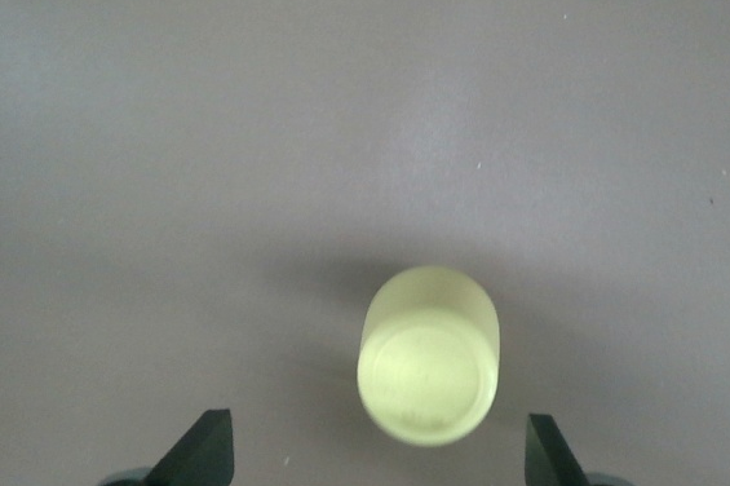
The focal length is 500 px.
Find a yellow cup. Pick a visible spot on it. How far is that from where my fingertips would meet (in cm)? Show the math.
Where the fingertips would meet: at (383, 425), depth ≈ 16.4 cm
Yellow cup: at (429, 357), depth ≈ 19.7 cm
Ahead = object depth − fingertip depth = 19.7 − 16.4 = 3.3 cm
Right of the fingertips ≈ 1.6 cm
Down from the fingertips ≈ -1.5 cm
Straight-line distance = √(ahead² + right² + down²) = √(3.3² + 1.6² + (-1.5)²) = 4.0 cm
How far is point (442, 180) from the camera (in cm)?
27.8
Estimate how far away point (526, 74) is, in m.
0.273
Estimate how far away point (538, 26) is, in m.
0.272
